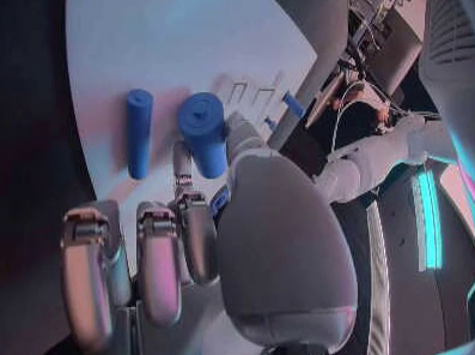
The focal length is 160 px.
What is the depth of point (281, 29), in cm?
13.2
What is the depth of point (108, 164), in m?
0.095
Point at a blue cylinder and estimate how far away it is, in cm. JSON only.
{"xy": [139, 103], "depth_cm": 7.2}
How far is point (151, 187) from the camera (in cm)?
15.3
